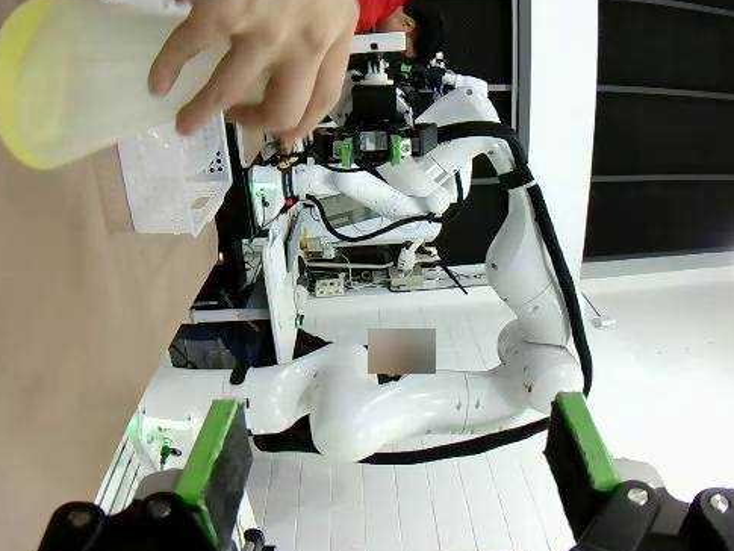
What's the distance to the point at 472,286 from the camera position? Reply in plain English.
The z-distance from the camera to the point at 472,286 is 16.5 ft.
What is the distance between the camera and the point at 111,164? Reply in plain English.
The distance from the camera to the point at 111,164 comes out to 1.7 ft.
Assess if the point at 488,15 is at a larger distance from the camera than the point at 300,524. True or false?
true
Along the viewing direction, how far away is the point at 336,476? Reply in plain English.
The scene depth at the point at 336,476 is 10.5 ft.
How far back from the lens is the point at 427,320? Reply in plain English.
The point at 427,320 has a depth from the camera of 15.3 ft.
